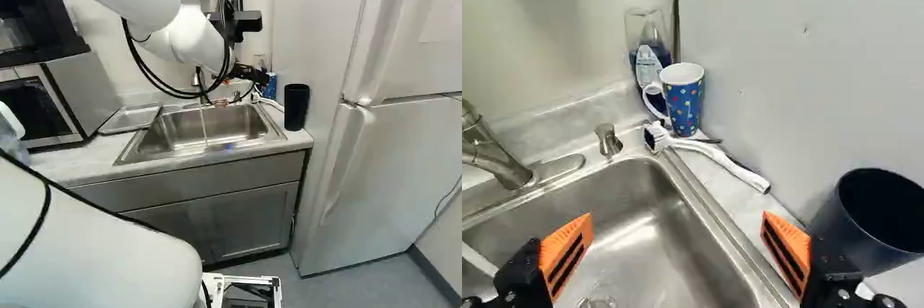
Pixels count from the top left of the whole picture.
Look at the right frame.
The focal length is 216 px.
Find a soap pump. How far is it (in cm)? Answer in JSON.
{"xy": [608, 139], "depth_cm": 47.3}
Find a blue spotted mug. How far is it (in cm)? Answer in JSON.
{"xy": [685, 106], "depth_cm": 43.9}
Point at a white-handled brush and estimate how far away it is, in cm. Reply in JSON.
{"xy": [716, 158], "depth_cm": 44.1}
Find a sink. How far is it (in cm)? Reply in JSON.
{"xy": [685, 250], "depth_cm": 51.7}
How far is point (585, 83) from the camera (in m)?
0.49
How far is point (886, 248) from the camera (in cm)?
17.0
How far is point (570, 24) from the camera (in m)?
0.41
